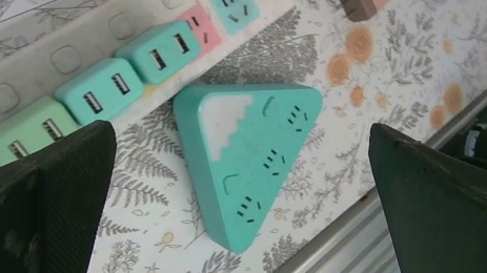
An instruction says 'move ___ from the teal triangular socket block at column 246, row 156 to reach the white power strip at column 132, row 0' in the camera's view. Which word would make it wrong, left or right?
right
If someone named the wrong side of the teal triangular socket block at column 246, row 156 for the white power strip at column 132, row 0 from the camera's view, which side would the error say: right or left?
right
